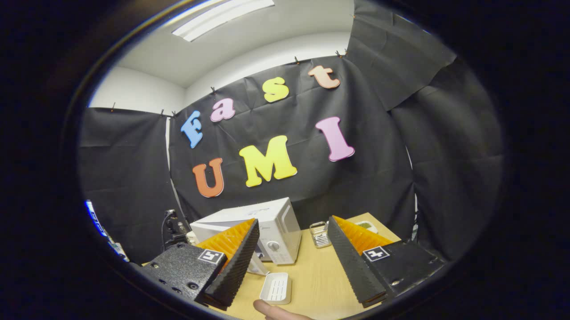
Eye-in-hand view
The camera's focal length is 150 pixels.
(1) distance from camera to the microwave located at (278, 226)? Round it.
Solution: 41 centimeters
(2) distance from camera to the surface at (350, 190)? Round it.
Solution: 77 centimeters
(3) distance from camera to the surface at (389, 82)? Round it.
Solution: 54 centimeters
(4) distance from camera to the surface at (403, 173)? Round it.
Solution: 66 centimeters
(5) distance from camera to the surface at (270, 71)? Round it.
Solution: 100 centimeters
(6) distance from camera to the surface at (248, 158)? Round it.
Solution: 96 centimeters
